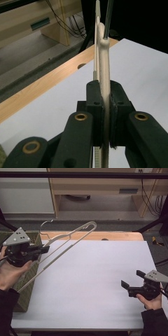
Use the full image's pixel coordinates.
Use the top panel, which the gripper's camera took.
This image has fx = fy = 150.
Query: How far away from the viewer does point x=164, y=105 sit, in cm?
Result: Approximately 41.7 centimeters.
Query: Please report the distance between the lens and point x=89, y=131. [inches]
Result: It's roughly 2.4 inches from the lens.
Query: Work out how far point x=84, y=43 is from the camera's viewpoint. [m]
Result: I'd estimate 1.587 meters.
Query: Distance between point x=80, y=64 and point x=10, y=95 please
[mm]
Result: Somewhere around 993 millimeters.
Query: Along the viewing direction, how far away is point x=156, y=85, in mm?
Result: I'd say 472 millimeters.
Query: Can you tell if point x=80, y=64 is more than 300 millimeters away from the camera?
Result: Yes
